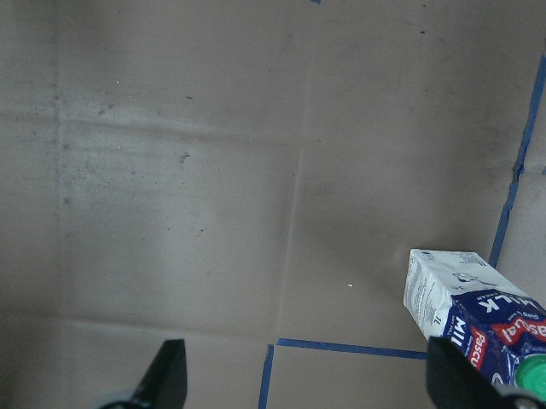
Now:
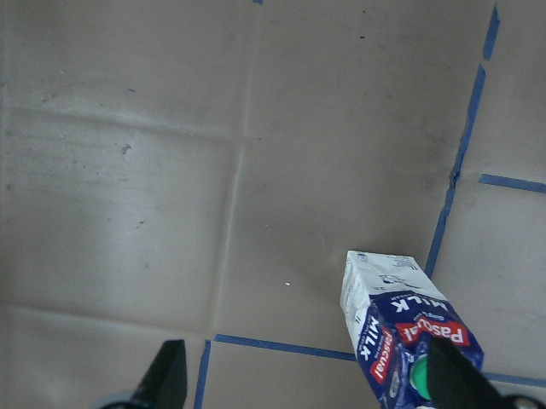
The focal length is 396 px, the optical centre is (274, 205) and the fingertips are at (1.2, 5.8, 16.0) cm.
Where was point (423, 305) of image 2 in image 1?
[514, 304]
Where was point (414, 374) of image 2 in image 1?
[519, 375]
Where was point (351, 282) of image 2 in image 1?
[422, 281]
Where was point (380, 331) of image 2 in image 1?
[467, 331]
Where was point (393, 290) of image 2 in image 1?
[474, 289]
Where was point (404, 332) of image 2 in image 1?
[502, 333]
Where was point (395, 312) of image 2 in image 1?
[485, 312]
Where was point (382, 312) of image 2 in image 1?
[472, 313]
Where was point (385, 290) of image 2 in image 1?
[465, 290]
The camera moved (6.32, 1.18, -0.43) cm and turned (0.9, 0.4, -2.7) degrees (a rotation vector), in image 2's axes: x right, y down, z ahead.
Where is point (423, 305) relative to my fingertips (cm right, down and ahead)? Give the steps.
Same point in image 1: (514, 304)
Lens distortion: small
With the camera's turn undone = (514, 304) rotated by (-0.9, -0.4, 2.7) degrees = (506, 321)
Shift in x = 506 - 423 = 83 px
Pixels from centre = 506 - 274 = 232 px
Depth = (focal length * move right - pixels from centre * move ahead) / shift = (396 * 6.32 - 232 * (-0.43)) / 83 = (2502.72 - (-99.76)) / 83 = 2602.48 / 83 = 31.4 cm
Right of the camera = (x - centre x) * depth / focal length = (423 - 274) * 31.4 / 396 = 11.8 cm
Down from the camera = (y - centre y) * depth / focal length = (305 - 205) * 31.4 / 396 = 7.9 cm
From the fingertips = (right, down, depth) - fingertips = (11.8, 7.9, 31.4) - (1.2, 5.8, 16.0) = (10.6, 2.1, 15.4) cm
Between the fingers? no
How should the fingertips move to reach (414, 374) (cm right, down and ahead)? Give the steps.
Same point in image 1: (519, 375)
Lens distortion: small
With the camera's turn undone = (519, 375) rotated by (-0.9, -0.4, 2.7) degrees = (508, 393)
Shift in x = 508 - 414 = 94 px
Pixels from centre = 508 - 274 = 234 px
Depth = (focal length * move right - pixels from centre * move ahead) / shift = (396 * 6.32 - 234 * (-0.43)) / 94 = (2502.72 - (-100.62)) / 94 = 2603.34 / 94 = 27.7 cm
Right of the camera = (x - centre x) * depth / focal length = (414 - 274) * 27.7 / 396 = 9.8 cm
Down from the camera = (y - centre y) * depth / focal length = (374 - 205) * 27.7 / 396 = 11.8 cm
From the fingertips = (right, down, depth) - fingertips = (9.8, 11.8, 27.7) - (1.2, 5.8, 16.0) = (8.6, 6.0, 11.7) cm
Between the fingers? no
